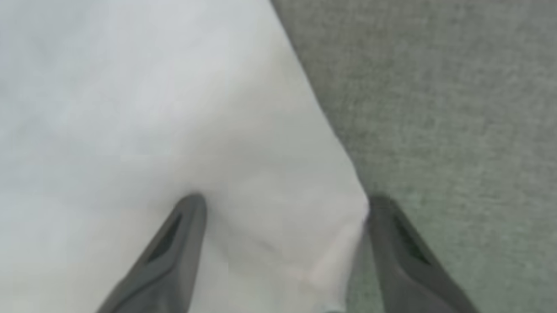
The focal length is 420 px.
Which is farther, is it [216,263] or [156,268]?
[216,263]

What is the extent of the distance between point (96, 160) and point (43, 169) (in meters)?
0.012

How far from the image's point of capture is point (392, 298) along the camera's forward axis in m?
0.087

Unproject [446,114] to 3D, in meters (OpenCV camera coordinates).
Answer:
(0.039, -0.010, 0.096)

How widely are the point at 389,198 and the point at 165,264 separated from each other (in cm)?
5.4

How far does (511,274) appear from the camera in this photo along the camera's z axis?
0.105m

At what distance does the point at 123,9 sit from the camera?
0.285 feet

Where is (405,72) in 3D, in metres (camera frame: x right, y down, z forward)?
(0.029, -0.019, 0.094)

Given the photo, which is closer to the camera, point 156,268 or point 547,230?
point 156,268

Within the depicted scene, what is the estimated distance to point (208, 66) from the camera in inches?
3.57

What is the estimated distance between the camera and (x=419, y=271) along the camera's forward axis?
0.082 m

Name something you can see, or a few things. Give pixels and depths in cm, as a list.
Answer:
- garment (38,95): 8.8 cm

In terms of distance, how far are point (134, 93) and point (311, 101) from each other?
0.128 feet

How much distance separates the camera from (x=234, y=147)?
0.312ft

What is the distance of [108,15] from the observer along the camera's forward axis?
87 mm

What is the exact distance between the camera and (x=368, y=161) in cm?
9.7

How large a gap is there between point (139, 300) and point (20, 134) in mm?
47
